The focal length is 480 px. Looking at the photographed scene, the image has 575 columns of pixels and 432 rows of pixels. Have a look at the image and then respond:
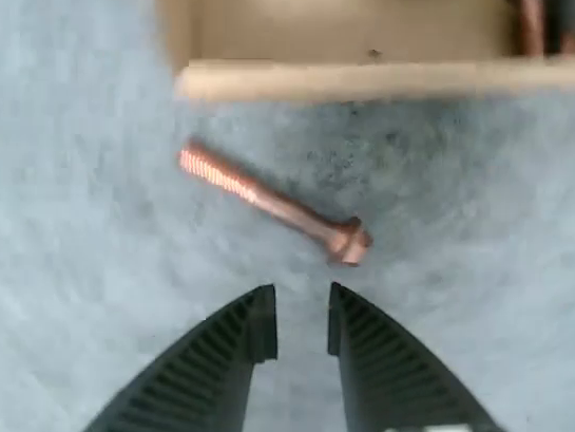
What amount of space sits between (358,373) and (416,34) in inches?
3.75

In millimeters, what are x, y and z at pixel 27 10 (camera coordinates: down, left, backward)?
(-53, 67, -126)

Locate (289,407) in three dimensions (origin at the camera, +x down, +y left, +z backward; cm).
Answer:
(7.4, -0.1, -18.6)

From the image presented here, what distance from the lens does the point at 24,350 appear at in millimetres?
165

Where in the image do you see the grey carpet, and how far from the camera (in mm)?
(518,229), 164 mm

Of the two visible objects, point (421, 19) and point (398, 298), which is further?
point (398, 298)

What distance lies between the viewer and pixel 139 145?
0.464 feet

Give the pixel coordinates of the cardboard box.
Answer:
(391, 80)

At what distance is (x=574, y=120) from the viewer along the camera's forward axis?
15.1cm

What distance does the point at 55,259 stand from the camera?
153 millimetres

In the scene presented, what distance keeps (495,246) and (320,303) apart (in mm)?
64

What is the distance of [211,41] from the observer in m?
0.133

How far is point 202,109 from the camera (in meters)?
0.139

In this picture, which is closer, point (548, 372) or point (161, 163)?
point (161, 163)

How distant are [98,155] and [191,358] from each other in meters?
0.072

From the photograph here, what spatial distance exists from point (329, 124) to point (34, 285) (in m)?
0.106

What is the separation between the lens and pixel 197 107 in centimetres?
13.9

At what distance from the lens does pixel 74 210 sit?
0.147 m
